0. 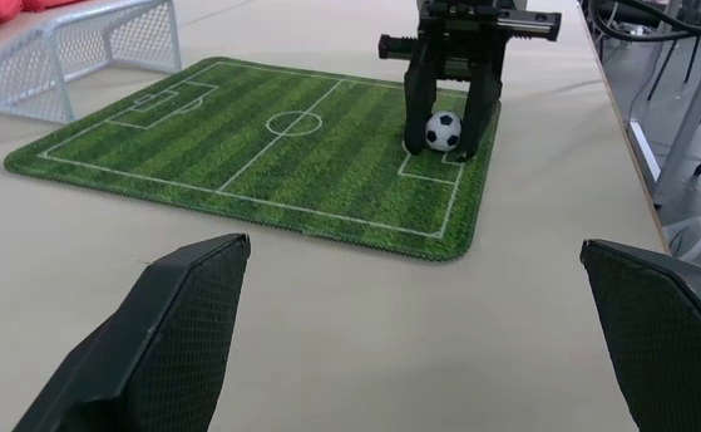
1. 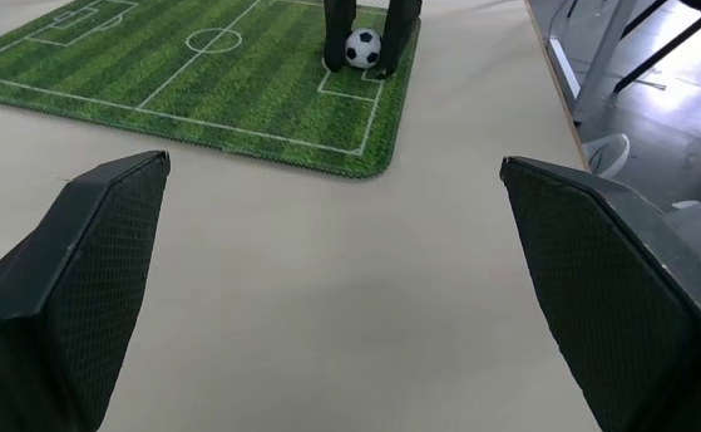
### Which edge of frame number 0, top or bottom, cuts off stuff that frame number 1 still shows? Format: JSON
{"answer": "bottom"}

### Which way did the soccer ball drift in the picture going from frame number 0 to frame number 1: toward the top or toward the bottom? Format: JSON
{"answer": "toward the top"}

